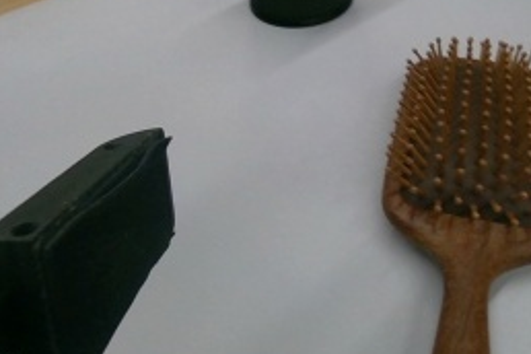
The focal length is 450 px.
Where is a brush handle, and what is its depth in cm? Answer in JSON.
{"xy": [462, 338], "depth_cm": 15.7}
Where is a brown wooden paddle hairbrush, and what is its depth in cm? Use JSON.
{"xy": [474, 194], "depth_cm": 19.6}
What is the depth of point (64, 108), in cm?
27.9
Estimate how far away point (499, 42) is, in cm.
30.9
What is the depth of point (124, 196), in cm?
7.2
